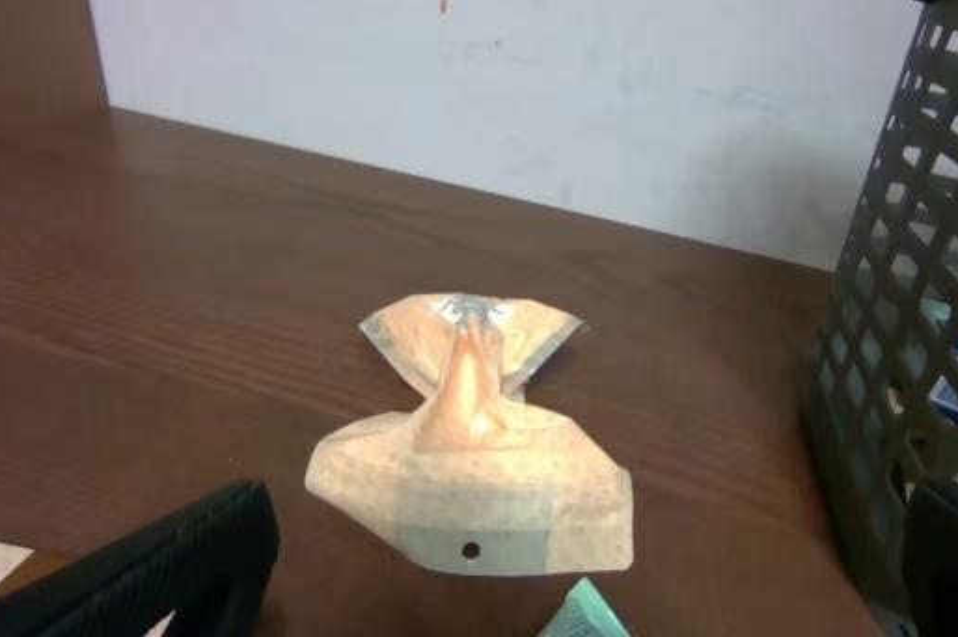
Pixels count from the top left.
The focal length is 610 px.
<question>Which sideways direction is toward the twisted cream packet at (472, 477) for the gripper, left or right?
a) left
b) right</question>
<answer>a)</answer>
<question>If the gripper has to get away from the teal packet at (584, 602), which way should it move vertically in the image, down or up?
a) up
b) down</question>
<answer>a)</answer>
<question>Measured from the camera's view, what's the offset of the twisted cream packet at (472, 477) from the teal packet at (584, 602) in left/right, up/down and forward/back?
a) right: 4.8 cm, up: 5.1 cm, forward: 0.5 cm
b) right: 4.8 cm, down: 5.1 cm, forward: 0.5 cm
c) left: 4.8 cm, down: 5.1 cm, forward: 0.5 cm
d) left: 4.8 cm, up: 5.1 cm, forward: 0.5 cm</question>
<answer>d)</answer>
